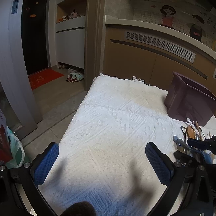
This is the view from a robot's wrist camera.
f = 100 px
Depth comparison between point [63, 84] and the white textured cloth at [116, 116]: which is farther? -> Point [63, 84], by depth.
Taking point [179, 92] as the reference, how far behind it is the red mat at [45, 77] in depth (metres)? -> by 1.272 metres
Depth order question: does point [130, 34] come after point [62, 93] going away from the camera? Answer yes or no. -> no
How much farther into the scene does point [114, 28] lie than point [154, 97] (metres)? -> Depth difference is 0.415 metres.
